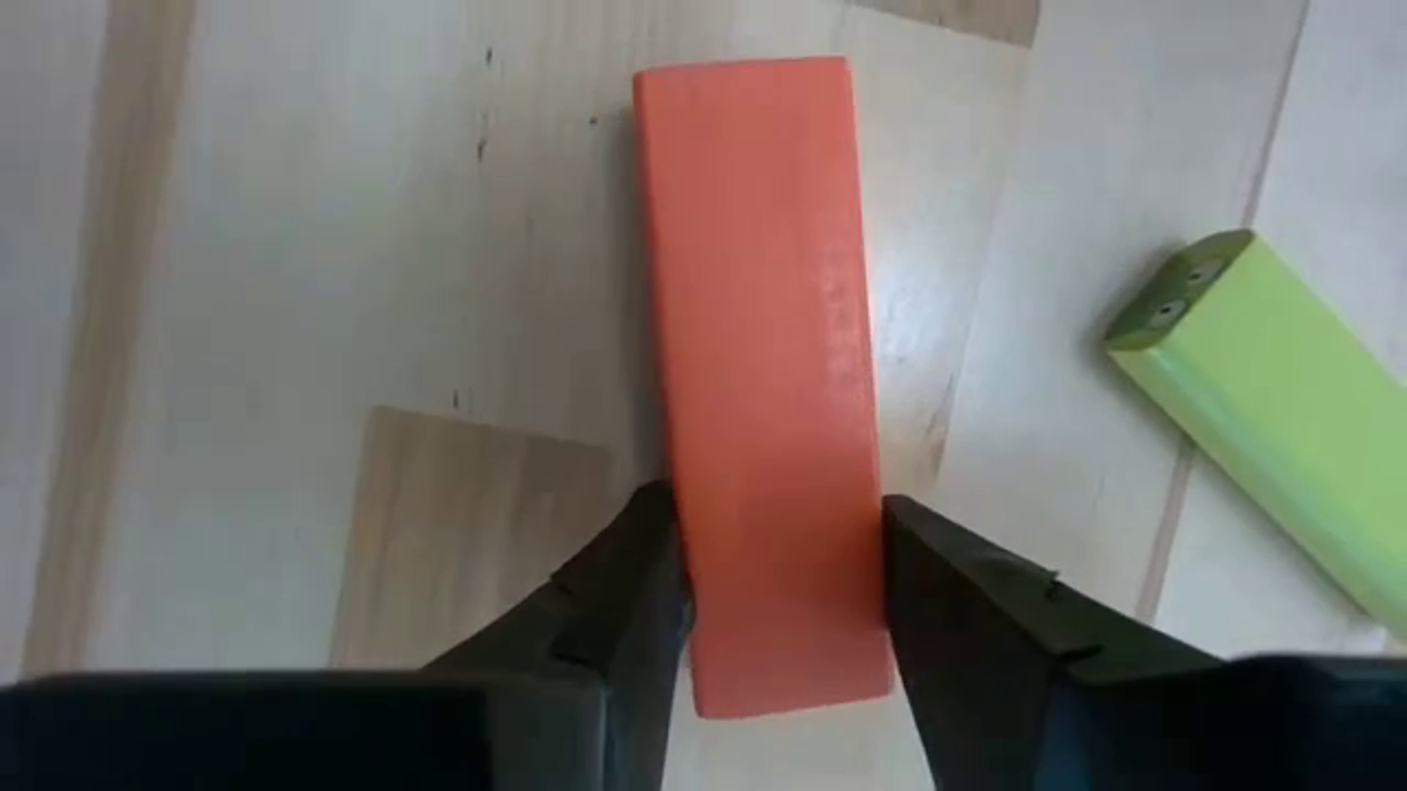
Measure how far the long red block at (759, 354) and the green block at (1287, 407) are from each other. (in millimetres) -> Roughly 78 mm
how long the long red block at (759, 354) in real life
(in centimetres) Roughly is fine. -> Roughly 9 cm
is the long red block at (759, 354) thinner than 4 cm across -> Yes
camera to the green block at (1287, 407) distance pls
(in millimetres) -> Roughly 103 mm
